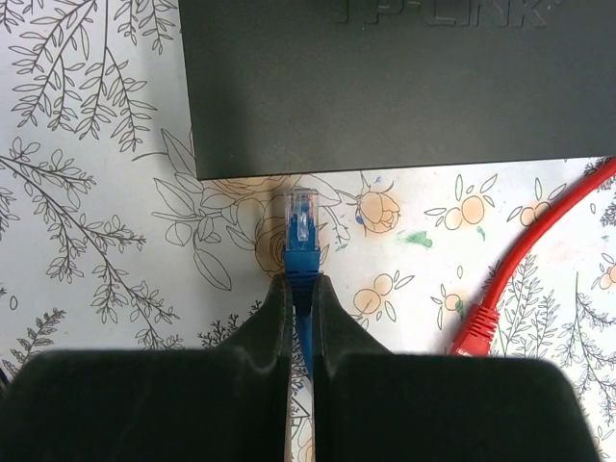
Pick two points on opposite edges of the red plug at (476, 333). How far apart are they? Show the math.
Real span ~ 1.4 cm
Opposite edges: (461, 328), (492, 338)
Span in pixels = sqrt((492 - 461)**2 + (338 - 328)**2) = 33 px
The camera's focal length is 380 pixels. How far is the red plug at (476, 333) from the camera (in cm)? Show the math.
Depth = focal length * real span / span in pixels = 380 * 1.4 / 33 = 16.1 cm
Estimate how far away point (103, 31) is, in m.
0.121
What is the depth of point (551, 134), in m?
0.135
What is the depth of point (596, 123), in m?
0.138
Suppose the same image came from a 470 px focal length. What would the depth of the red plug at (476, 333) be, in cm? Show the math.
Depth = focal length * real span / span in pixels = 470 * 1.4 / 33 = 19.9 cm
